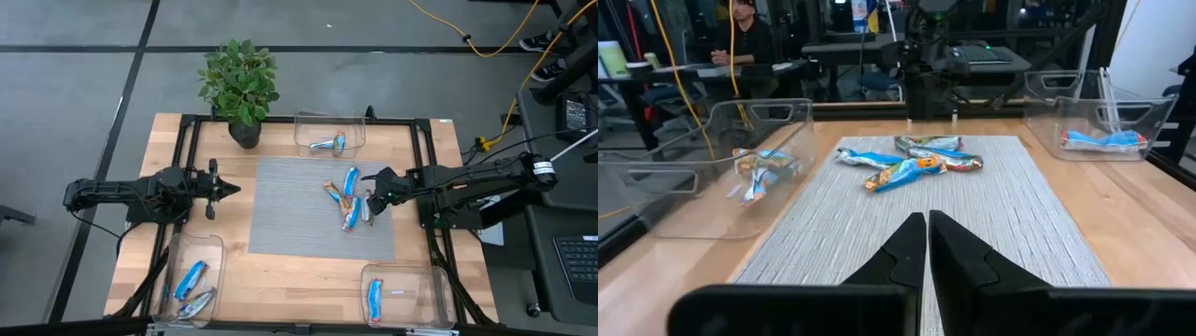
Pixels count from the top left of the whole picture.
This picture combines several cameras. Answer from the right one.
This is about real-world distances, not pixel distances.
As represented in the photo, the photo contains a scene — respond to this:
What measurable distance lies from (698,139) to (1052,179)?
1.718ft

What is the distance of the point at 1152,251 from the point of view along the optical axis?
1.009 ft

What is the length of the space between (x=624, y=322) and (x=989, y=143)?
55.3 centimetres

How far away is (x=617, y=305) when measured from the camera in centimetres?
27.2

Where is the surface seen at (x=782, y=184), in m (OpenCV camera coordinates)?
(-0.160, 0.018, 0.413)

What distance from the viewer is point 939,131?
65.1cm

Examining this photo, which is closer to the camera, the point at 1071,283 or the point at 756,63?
the point at 1071,283

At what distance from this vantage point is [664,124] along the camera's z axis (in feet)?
7.622

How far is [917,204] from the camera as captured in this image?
1.317 feet

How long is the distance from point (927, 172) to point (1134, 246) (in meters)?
0.267

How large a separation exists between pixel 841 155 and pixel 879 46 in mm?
657

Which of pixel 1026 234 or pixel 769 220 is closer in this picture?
pixel 1026 234

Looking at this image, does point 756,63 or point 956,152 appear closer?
point 956,152

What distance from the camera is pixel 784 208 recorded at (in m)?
0.407

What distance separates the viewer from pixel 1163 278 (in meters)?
0.276

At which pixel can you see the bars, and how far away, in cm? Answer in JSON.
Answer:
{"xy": [907, 163], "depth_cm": 45.4}

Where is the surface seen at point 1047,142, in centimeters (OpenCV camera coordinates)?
(26.7, -5.2, 54.2)

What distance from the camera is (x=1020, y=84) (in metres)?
0.655
